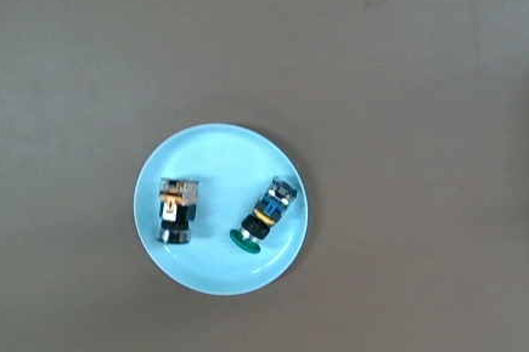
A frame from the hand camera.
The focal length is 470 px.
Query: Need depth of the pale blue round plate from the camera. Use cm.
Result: Depth: 50.2 centimetres.
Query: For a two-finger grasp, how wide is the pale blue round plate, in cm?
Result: I'd estimate 18.5 centimetres.
